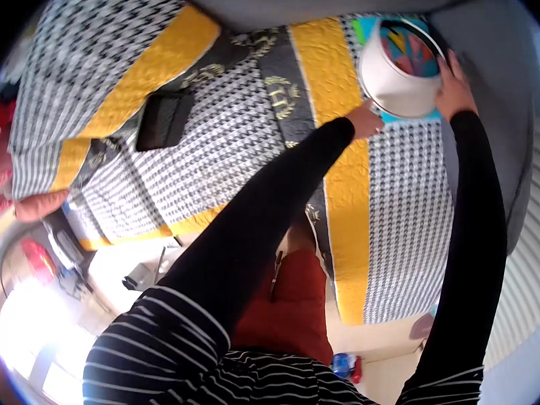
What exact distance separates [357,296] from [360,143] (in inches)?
25.67

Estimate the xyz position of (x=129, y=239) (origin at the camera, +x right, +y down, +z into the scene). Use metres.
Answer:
(-0.702, 0.174, 0.849)

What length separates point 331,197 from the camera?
0.614 metres

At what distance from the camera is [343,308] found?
0.867 metres

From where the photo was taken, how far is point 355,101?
0.478 meters

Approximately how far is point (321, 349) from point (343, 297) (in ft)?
1.463

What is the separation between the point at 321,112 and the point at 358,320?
0.988 meters

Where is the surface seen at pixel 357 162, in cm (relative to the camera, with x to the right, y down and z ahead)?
(24.6, -11.6, 54.7)

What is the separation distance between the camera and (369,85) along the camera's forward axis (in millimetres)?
405

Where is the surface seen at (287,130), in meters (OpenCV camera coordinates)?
(0.046, -0.203, 0.562)

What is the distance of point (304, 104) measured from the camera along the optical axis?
0.500 meters

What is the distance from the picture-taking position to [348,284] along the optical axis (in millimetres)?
766

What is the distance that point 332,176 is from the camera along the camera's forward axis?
0.585 metres

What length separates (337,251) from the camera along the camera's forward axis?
0.701 m

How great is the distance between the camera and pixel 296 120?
530mm

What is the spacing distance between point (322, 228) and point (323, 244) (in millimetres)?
68

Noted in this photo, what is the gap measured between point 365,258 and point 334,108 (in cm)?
52.8
